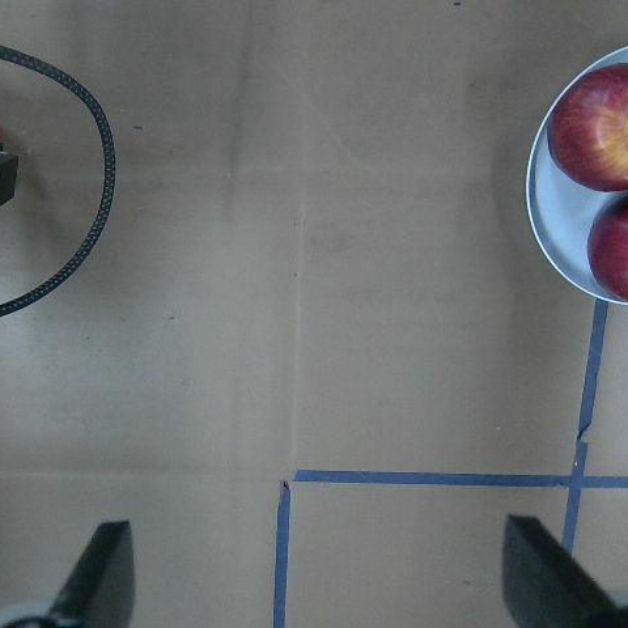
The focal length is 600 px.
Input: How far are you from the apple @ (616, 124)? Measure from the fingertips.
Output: about 0.334 metres
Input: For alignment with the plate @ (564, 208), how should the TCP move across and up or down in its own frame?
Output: right: 0.201 metres and up: 0.109 metres
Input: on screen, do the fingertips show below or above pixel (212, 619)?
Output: above
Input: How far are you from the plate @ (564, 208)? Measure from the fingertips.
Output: about 0.369 metres
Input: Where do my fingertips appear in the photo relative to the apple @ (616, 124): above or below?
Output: below
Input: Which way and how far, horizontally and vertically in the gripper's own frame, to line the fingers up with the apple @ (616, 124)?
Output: right: 0.198 metres and up: 0.154 metres
